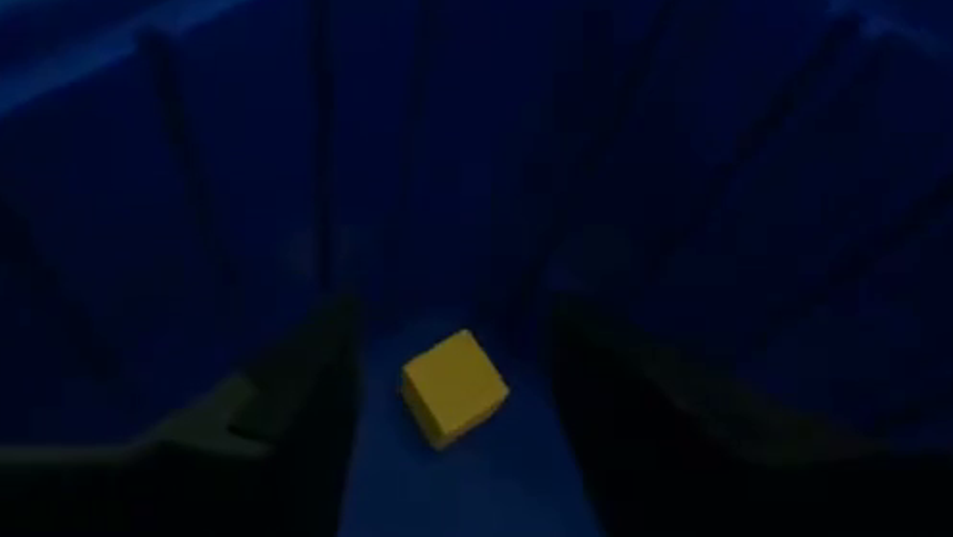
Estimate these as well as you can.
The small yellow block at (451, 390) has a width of 3.7cm.
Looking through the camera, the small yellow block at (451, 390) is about 23.6cm away.
